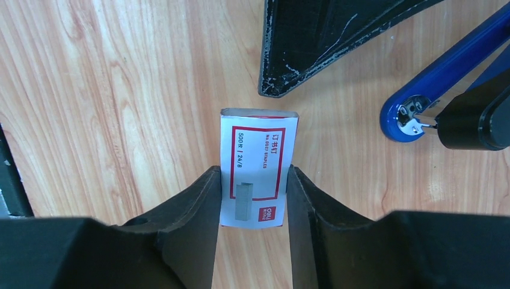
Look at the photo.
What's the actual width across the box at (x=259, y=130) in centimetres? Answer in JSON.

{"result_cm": 3.6}

